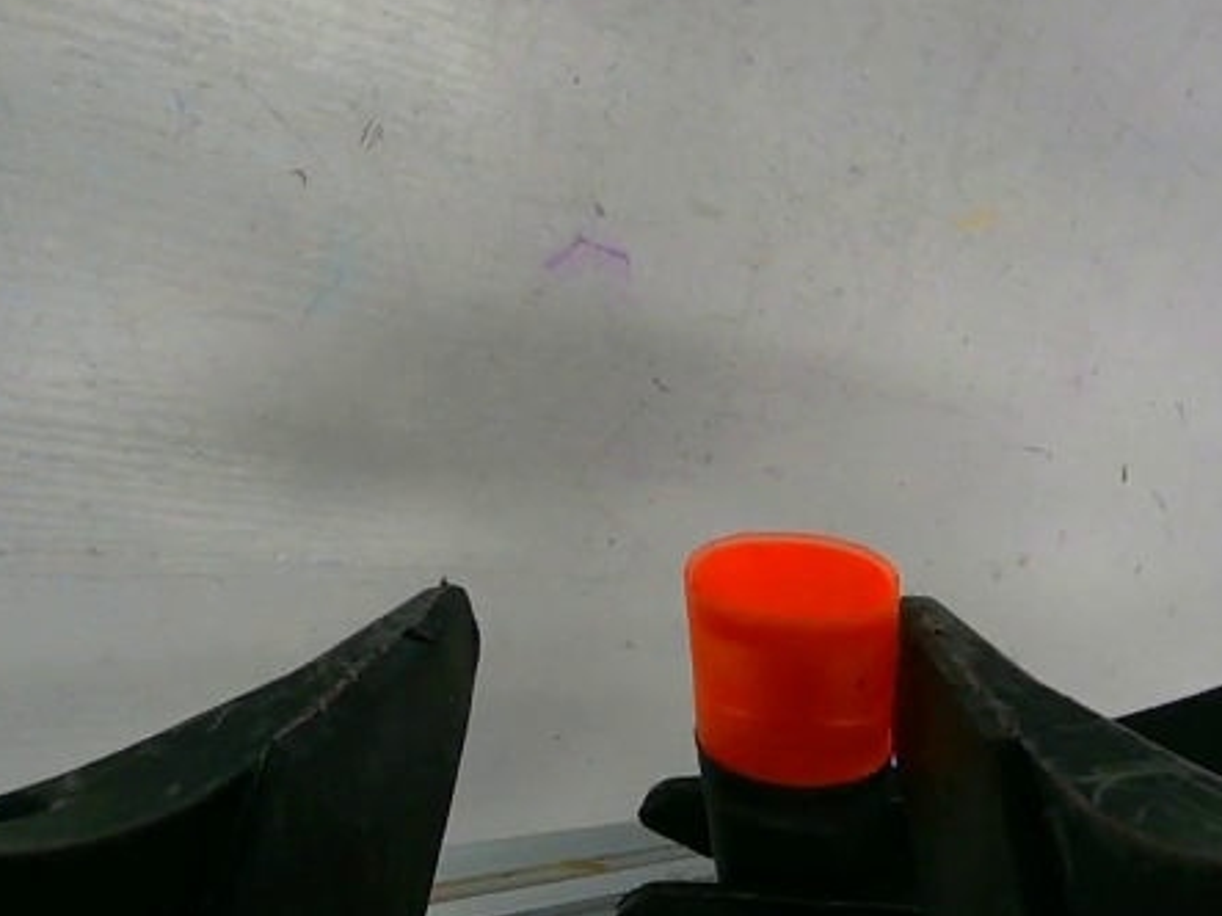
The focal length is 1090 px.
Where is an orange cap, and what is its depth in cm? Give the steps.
Pixel: (787, 611)
Edges: (791, 536), (791, 784)
Size in the image = 784 - 536 = 248 px
Real size ≈ 3.5 cm
Distance = focal length × real size / size in the image = 1090 × 3.5 / 248 = 15.4 cm
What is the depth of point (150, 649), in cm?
26.6
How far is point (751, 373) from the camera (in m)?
0.352
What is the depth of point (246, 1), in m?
0.233
